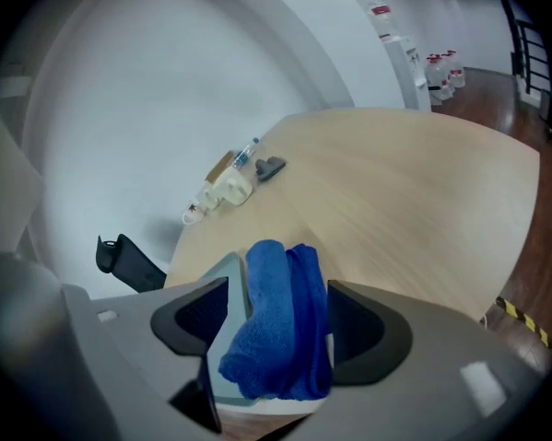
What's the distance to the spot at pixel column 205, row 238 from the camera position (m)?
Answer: 0.433
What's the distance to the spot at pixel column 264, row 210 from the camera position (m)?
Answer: 0.288
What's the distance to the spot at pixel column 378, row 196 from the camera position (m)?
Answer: 0.140
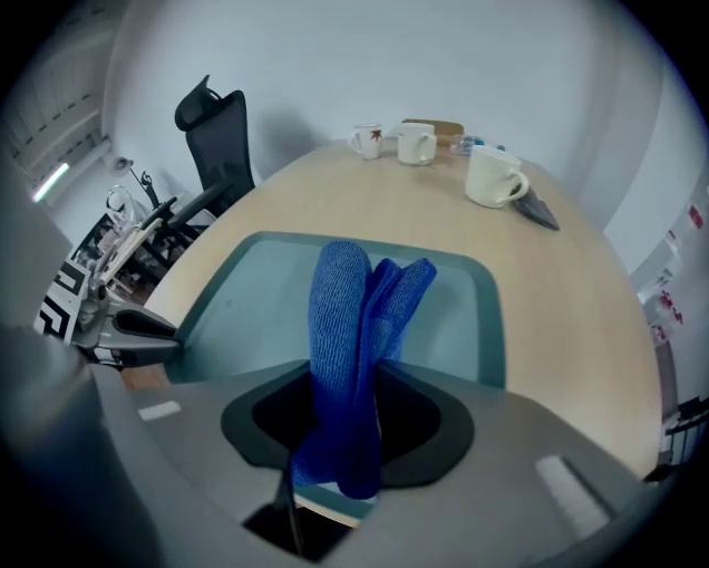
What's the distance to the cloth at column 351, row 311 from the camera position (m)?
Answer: 0.093
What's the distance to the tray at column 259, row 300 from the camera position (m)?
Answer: 0.181
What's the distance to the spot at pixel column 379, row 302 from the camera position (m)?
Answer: 0.099
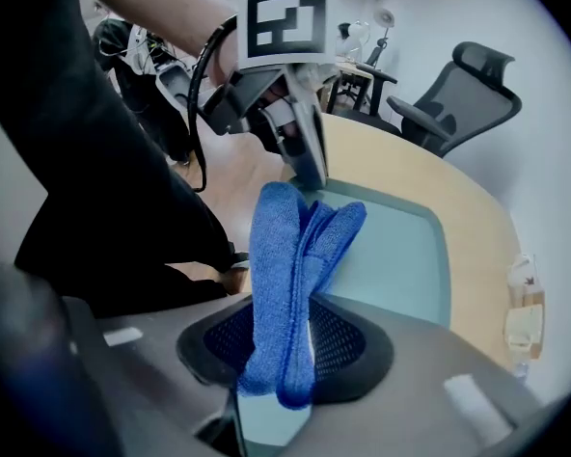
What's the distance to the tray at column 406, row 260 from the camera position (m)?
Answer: 0.148
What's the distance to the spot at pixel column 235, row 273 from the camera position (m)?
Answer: 0.856
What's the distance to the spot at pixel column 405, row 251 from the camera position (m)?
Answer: 0.153
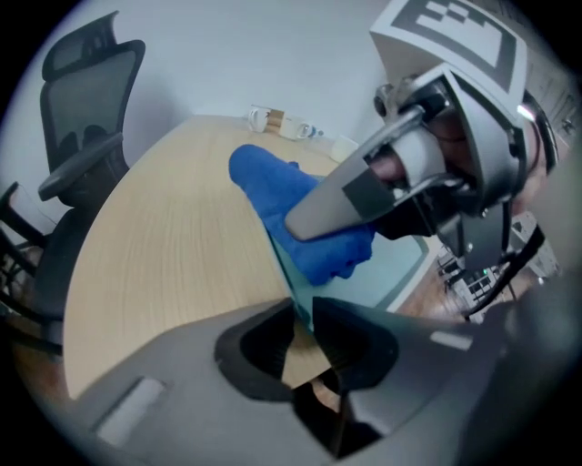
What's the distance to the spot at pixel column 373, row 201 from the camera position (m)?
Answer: 0.072
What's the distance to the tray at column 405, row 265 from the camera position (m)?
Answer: 0.186
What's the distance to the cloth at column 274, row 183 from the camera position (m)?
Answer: 0.115
